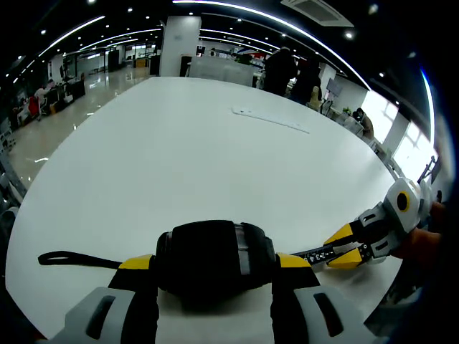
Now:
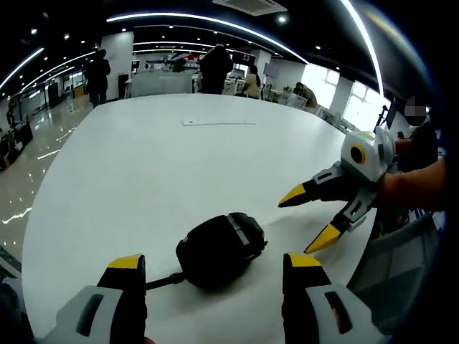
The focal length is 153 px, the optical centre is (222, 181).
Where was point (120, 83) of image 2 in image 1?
[182, 63]
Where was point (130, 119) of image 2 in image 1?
[181, 95]
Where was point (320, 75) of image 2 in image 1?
[380, 106]
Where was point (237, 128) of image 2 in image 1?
[288, 132]
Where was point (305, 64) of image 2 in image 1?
[367, 89]
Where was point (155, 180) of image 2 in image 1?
[182, 158]
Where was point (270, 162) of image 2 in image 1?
[313, 177]
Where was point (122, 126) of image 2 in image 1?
[170, 99]
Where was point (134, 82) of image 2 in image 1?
[195, 65]
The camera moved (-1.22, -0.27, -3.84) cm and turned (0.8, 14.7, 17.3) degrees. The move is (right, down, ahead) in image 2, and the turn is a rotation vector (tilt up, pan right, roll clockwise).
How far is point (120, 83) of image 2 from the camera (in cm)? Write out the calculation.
In image 1: (182, 63)
Lens distortion: too large to triangulate
Depth by eye ≈ 340.3 cm
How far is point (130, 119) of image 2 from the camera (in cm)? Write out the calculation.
In image 1: (181, 95)
Lens distortion: too large to triangulate
Depth by eye ≈ 45.6 cm
